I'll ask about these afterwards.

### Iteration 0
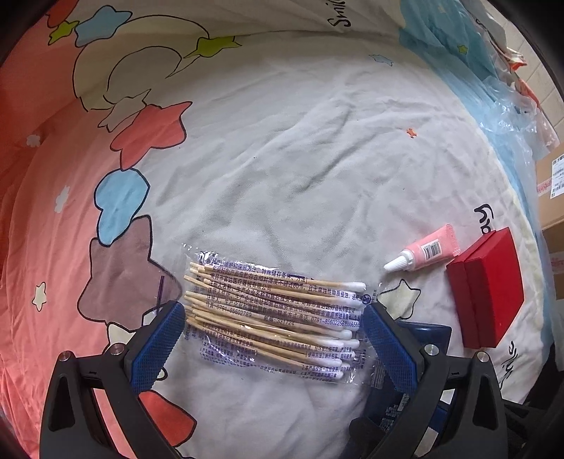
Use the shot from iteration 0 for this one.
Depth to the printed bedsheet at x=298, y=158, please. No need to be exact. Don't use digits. Fourteen centimetres.

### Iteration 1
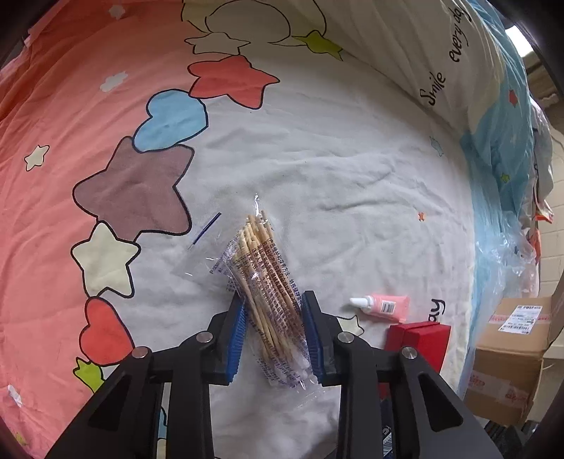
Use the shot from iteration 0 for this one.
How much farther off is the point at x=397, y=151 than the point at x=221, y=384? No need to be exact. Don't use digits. Three centimetres.

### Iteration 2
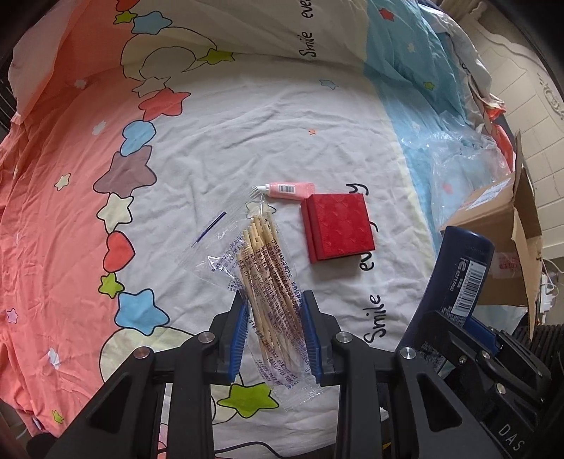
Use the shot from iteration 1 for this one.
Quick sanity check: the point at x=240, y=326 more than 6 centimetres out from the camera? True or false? True.
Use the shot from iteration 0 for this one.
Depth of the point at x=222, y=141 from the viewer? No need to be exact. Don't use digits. Fourteen centimetres.
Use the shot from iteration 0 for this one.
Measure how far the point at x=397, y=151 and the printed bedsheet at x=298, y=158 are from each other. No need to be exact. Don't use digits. Eight centimetres.
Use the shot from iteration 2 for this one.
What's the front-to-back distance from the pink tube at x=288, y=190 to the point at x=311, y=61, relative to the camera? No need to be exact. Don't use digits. Seven centimetres.
